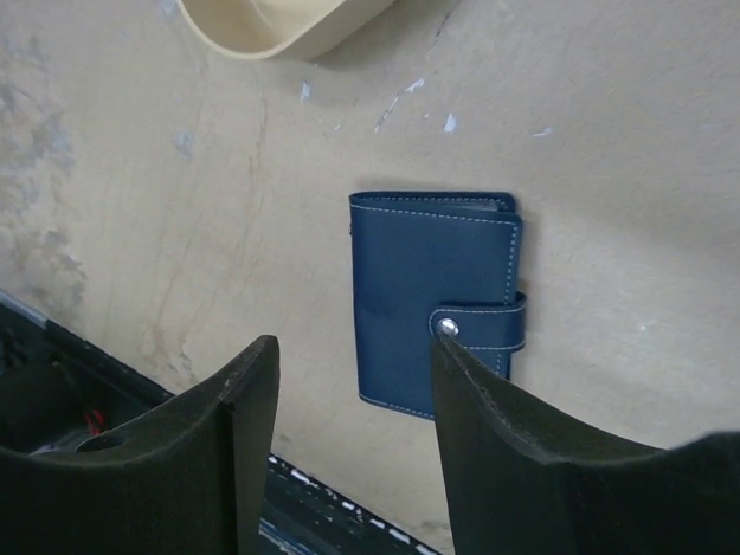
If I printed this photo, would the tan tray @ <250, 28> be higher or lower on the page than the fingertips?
In the photo, the tan tray @ <250, 28> appears higher than the fingertips.
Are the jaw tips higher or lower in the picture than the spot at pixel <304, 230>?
The jaw tips are lower in the picture.
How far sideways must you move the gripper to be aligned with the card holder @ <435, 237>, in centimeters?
Estimate: 3 cm to the right.
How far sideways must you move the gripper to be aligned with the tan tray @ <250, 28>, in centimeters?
Estimate: 5 cm to the left.
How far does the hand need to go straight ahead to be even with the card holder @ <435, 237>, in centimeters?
7 cm.
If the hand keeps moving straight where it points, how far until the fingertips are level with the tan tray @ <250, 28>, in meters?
Around 0.15 m to go.
